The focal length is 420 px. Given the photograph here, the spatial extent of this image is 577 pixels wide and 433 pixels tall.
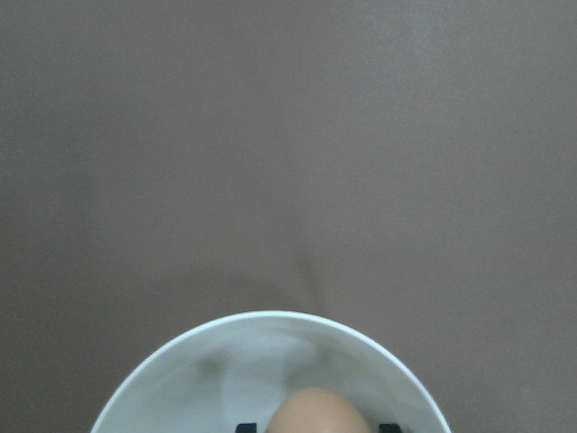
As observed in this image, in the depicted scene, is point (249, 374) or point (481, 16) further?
point (481, 16)

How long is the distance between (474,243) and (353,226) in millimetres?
53

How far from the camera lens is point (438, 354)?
0.18 meters

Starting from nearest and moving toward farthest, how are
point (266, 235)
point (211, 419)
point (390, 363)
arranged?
point (390, 363) → point (211, 419) → point (266, 235)

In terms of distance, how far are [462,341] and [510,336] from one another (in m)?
0.02

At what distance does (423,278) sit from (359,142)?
66mm

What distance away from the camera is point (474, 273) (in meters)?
0.18

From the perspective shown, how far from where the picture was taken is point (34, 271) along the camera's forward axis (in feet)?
0.59

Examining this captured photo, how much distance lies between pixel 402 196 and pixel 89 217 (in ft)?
0.45

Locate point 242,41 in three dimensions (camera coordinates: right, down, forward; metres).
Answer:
(-0.022, -0.083, 0.196)

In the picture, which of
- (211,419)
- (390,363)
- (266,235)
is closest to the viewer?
(390,363)

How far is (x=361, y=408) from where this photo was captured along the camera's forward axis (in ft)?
0.54

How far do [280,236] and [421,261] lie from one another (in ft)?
0.20

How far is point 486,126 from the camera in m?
0.19

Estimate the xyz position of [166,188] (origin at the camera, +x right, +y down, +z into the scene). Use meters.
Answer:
(-0.054, -0.013, 0.185)

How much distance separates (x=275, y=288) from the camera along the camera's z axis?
0.18 metres

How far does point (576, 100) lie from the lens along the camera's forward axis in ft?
0.64

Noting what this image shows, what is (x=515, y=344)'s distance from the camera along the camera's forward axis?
0.18m

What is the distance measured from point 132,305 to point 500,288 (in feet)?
0.52

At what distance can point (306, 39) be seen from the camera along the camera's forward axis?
0.20 metres

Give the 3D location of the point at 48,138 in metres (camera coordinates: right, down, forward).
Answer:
(-0.108, -0.036, 0.188)

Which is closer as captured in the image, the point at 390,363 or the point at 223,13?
the point at 390,363

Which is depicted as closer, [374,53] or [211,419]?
[211,419]
